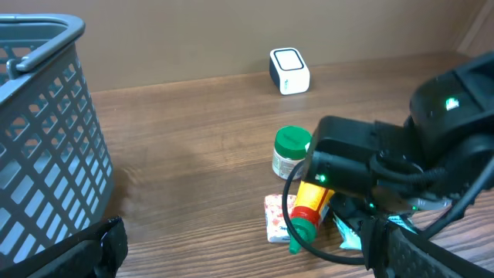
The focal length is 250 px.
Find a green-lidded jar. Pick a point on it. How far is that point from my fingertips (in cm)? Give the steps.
Where the fingertips would meet: pixel (245, 228), depth ≈ 9.5 cm
Green-lidded jar: pixel (294, 137), depth ≈ 44.8 cm
Forward = object depth - fingertip depth = 44.8 - 9.5 = 35.3 cm
Right of the fingertips ≈ 8.4 cm
Down from the fingertips ≈ -3.7 cm
Distance = √(forward² + right² + down²) = √(35.3² + 8.4² + (-3.7)²) = 36.5 cm
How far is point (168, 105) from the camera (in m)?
0.669
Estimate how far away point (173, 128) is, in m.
0.596
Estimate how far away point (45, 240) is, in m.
0.262
